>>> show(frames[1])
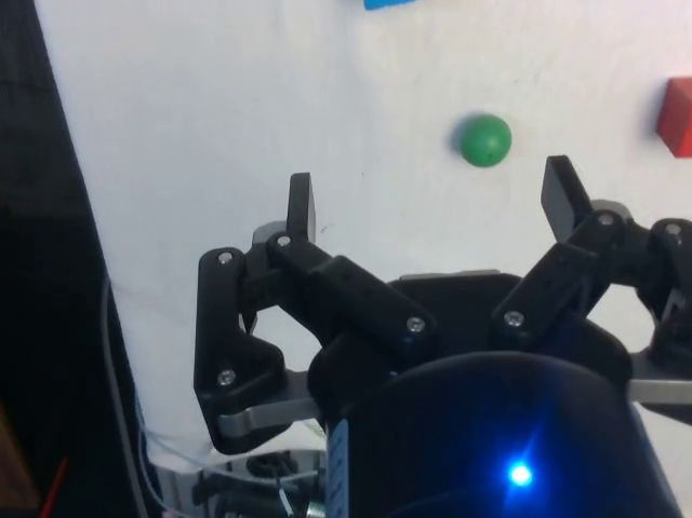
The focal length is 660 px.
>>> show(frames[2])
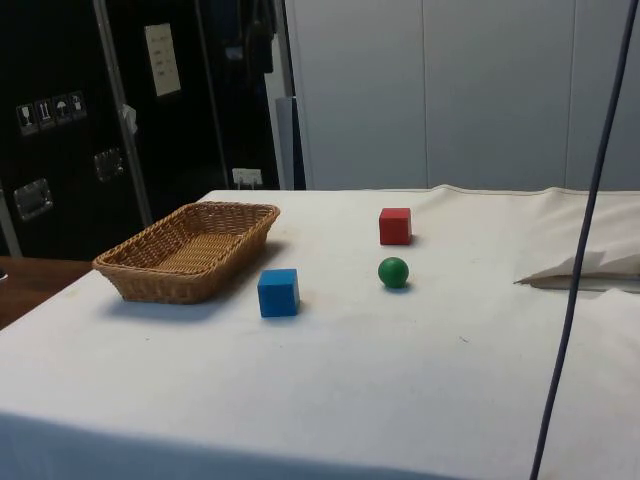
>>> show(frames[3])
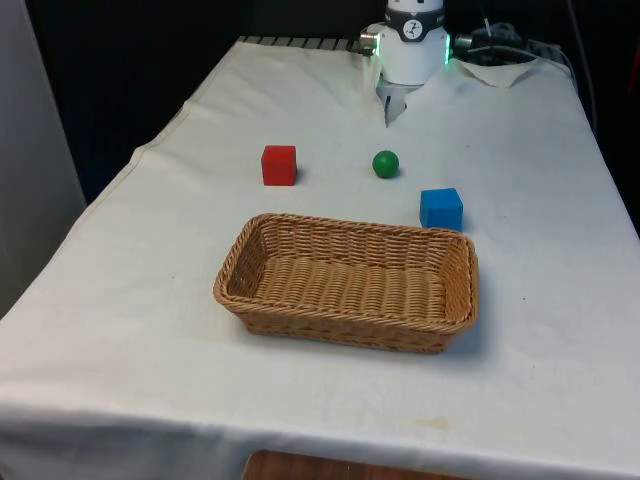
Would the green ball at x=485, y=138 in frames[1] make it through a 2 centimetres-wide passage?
no
